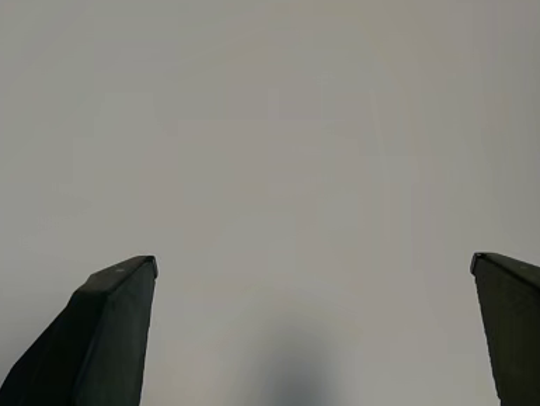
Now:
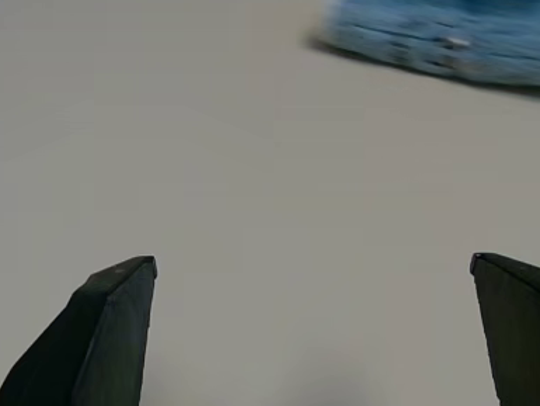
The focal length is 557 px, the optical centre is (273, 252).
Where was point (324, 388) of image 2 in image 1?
[112, 258]
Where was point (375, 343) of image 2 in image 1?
[164, 205]
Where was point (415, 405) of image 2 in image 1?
[209, 261]
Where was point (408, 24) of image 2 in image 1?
out of view
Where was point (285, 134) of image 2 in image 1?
out of view
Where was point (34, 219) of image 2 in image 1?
out of view
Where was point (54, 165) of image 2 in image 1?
out of view
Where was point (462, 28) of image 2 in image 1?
out of view
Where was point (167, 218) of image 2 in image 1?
out of view
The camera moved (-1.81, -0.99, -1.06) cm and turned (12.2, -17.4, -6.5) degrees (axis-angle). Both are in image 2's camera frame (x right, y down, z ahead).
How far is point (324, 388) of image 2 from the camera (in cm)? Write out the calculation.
Match in image 1: (112, 258)
Lens distortion: small
Without the rotation = (112, 258) rotated by (-12.2, 17.4, 6.5) degrees = (278, 368)
Disparity in x = 278 - 324 = -46 px
Pixels from centre = 278 - 273 = 5 px
Depth = (focal length × move right - pixels from centre × move ahead) / disparity = (557 × (-1.81) - 5 × (-1.06)) / (-46) = (-1008.17 - (-5.3)) / (-46) = -1002.87 / (-46) = 21.8 cm
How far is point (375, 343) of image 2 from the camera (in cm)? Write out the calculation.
Match in image 1: (164, 205)
Lens distortion: small
Without the rotation = (164, 205) rotated by (-12.2, 17.4, 6.5) degrees = (334, 322)
Disparity in x = 334 - 375 = -41 px
Pixels from centre = 334 - 273 = 61 px
Depth = (focal length × move right - pixels from centre × move ahead) / disparity = (557 × (-1.81) - 61 × (-1.06)) / (-41) = (-1008.17 - (-64.66)) / (-41) = -943.51 / (-41) = 23.0 cm
